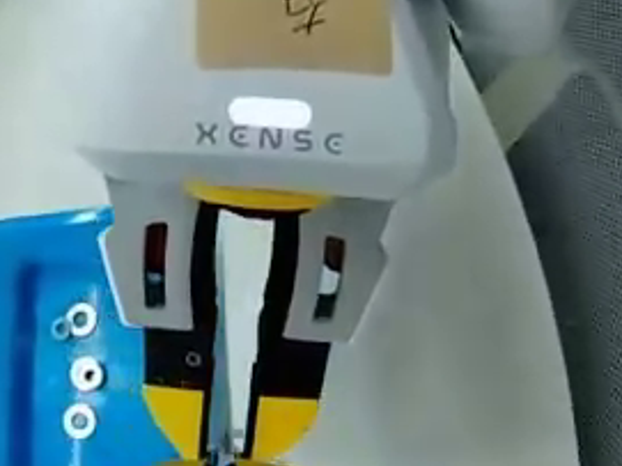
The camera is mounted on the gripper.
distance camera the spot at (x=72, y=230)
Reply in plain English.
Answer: Looks like 9.6 inches.
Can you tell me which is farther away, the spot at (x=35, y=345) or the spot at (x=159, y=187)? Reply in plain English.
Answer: I'd go with the spot at (x=35, y=345).
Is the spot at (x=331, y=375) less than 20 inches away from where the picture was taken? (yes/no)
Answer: yes
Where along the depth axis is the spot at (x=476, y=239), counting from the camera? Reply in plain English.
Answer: That's 12.0 inches.
